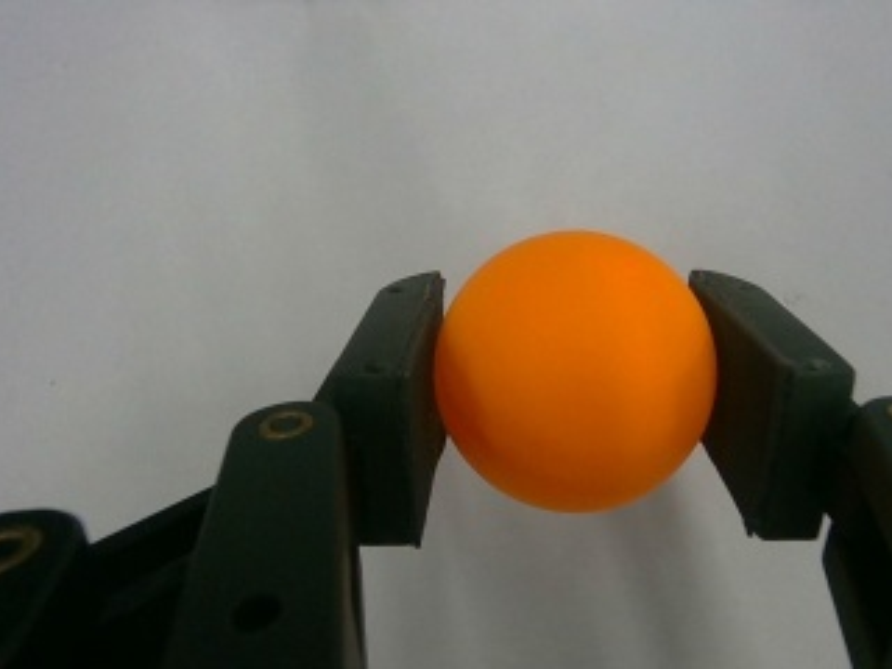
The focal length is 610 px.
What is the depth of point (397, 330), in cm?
8.8
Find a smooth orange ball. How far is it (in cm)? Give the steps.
Pixel: (575, 358)
Edges: (436, 370), (714, 370)
Size in pixels = 714 - 436 = 278 px
Actual size ≈ 4.1 cm
Distance from the camera = focal length · actual size / size in pixels = 610 · 4.1 / 278 = 9.0 cm
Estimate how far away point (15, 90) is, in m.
0.175
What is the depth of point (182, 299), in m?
0.155
